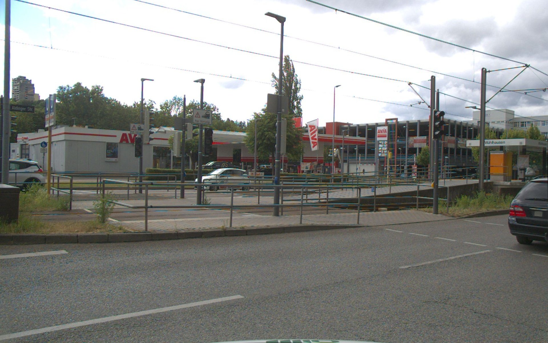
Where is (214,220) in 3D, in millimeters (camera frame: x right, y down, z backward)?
(-1560, 1186, -11156)

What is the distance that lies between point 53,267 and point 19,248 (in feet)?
4.78

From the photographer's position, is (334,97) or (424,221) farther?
(334,97)

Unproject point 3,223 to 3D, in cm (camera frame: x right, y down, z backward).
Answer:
(-485, 92, -814)

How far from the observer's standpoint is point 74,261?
6878 millimetres

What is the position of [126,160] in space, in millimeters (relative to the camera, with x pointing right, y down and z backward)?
(-15446, -763, -46708)

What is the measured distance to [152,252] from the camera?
7725 millimetres

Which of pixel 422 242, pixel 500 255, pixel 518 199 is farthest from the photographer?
pixel 422 242

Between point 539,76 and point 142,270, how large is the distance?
2512 centimetres

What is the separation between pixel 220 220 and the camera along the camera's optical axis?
11.3 meters

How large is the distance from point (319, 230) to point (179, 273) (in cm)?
508

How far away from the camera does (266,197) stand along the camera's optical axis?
21454mm

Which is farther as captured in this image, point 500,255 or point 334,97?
point 334,97

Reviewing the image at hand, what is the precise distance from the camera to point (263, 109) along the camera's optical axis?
4427 cm

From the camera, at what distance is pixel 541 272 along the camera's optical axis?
725 centimetres

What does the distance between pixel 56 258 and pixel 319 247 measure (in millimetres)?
4528

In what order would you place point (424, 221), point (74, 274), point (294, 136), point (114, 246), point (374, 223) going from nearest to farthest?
point (74, 274) → point (114, 246) → point (374, 223) → point (424, 221) → point (294, 136)

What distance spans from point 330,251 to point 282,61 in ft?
20.1

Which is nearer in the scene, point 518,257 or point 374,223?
point 518,257

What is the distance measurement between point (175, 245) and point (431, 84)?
25.2m

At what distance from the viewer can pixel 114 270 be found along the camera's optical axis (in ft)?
21.0

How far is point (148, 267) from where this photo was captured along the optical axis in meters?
6.70

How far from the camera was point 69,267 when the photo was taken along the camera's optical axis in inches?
256
